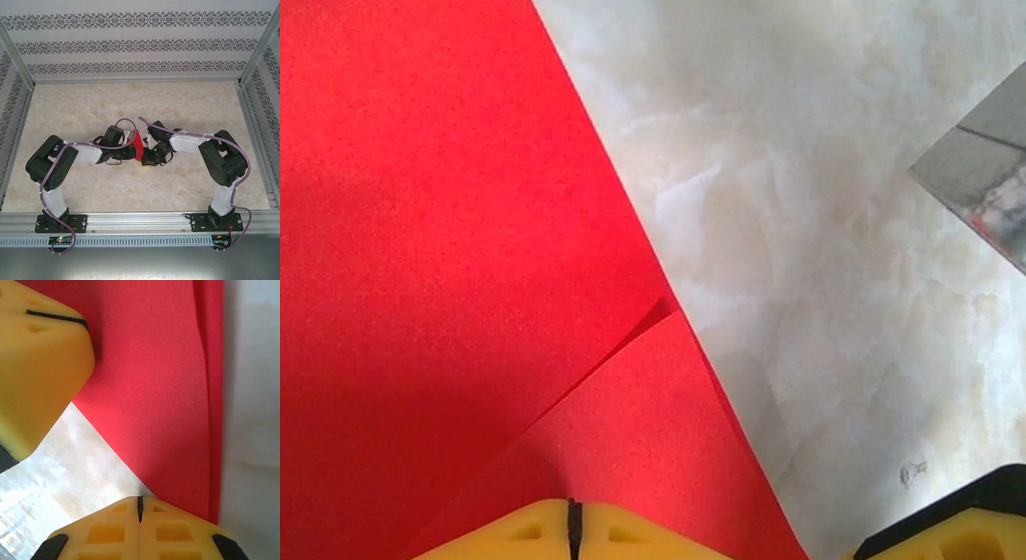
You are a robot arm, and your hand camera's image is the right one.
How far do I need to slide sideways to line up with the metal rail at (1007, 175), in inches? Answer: Centering the tool tip on the metal rail at (1007, 175) calls for a sideways translation of 2 inches to the right.
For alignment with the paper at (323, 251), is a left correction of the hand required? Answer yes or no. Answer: yes
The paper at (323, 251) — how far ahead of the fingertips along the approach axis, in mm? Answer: Along where the gripper points, the separation between its tips and the paper at (323, 251) is 6 millimeters.
